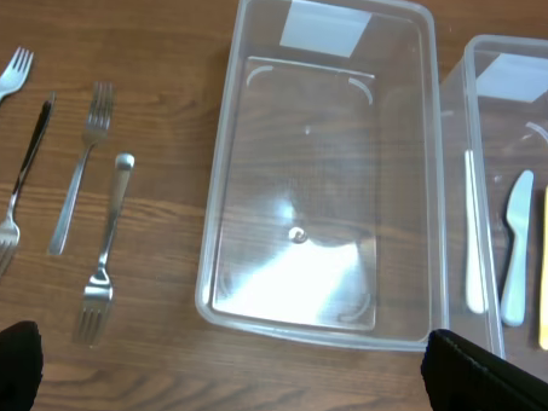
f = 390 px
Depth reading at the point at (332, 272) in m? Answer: 0.394 metres.
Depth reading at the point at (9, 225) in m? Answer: 0.350 metres.
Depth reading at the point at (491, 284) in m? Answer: 0.320 metres.
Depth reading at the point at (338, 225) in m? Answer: 0.410 metres.
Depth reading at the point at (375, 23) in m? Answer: 0.402 metres.
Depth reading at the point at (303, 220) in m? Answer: 0.405 metres.
